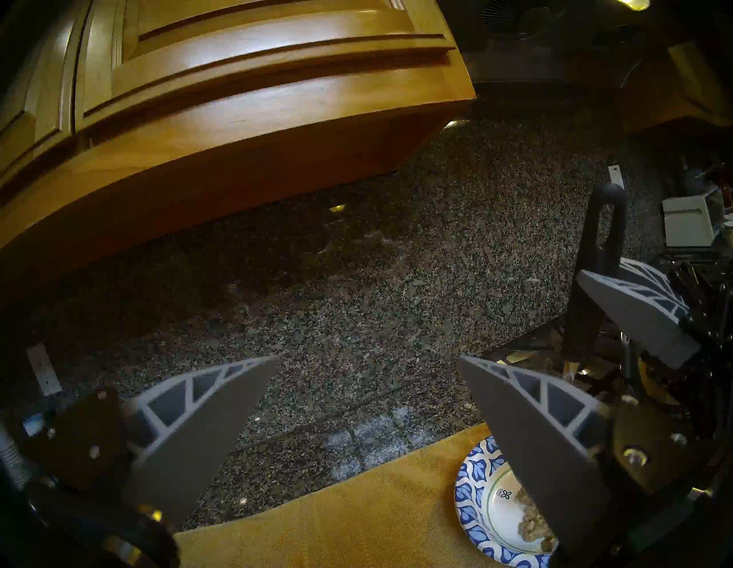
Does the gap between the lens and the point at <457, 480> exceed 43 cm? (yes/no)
No
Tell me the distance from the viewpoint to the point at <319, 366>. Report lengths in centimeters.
56.3 cm.
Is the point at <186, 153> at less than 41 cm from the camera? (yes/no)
Yes
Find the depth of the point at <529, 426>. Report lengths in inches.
Depth: 2.7 in.
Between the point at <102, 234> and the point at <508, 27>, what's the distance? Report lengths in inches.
~31.2 in
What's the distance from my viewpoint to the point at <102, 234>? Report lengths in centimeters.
33.5 cm, roughly.
